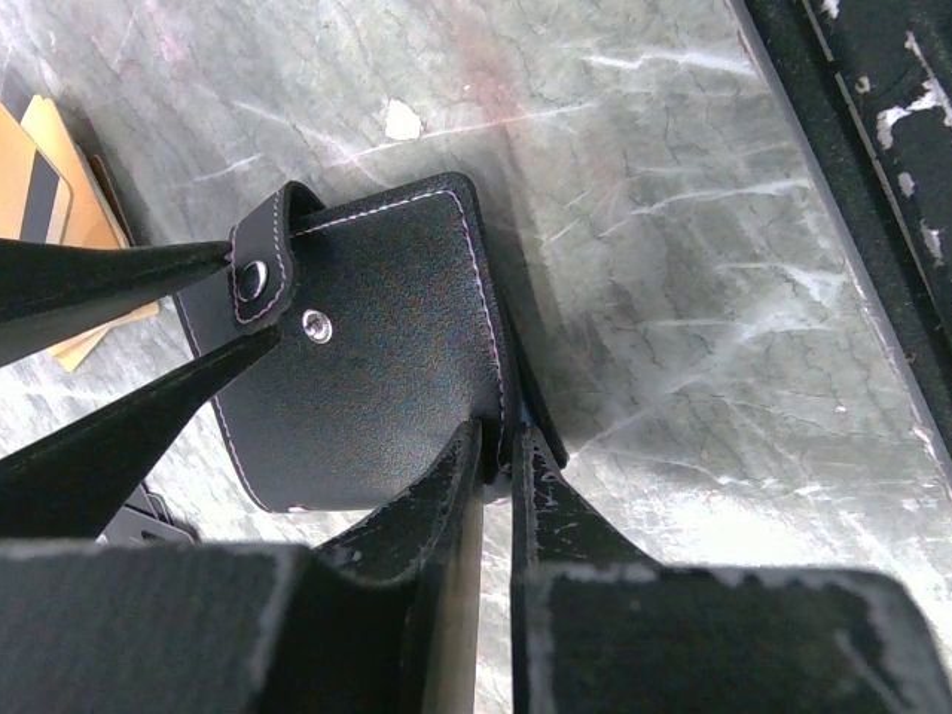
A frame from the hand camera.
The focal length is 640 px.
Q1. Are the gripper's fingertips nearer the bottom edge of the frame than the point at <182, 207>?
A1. Yes.

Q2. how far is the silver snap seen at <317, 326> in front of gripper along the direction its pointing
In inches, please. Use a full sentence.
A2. Projected onto the approach axis, the distance from the fingertips to the silver snap seen at <317, 326> comes to 1.0 in.

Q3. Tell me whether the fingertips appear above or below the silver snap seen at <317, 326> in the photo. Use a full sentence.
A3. The fingertips appear below the silver snap seen at <317, 326> in the photo.

